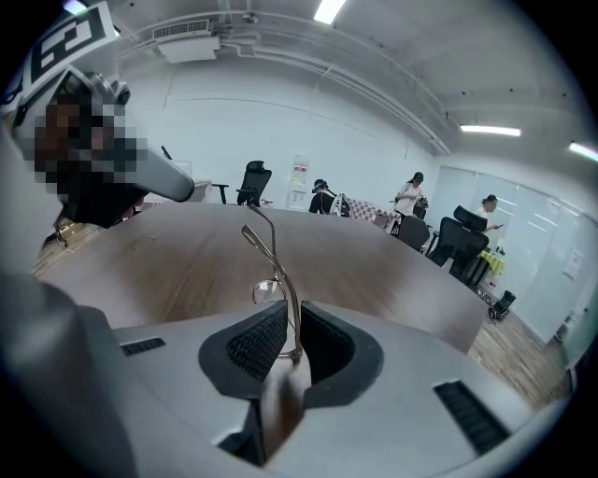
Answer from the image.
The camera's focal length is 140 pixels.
Query: What's the range from the camera to the spot at x=380, y=161?
Result: Its depth is about 254.7 centimetres.
Query: which of the spot at x=419, y=212 and the spot at x=250, y=279 does the camera see from farther away
Result: The spot at x=419, y=212 is further away.
Query: how far away is the spot at x=404, y=312 from the camera in this shot
Result: Looks like 21.4 centimetres.
Query: Next, the distance between the spot at x=407, y=253 and the spot at x=380, y=161.
Result: About 292.8 centimetres.
Query: Can you estimate how far the spot at x=338, y=177 is from the spot at x=250, y=279?
Result: 268.2 centimetres
Query: I want to know how far the spot at x=338, y=177 is from the camera.
Result: About 250.4 centimetres from the camera.
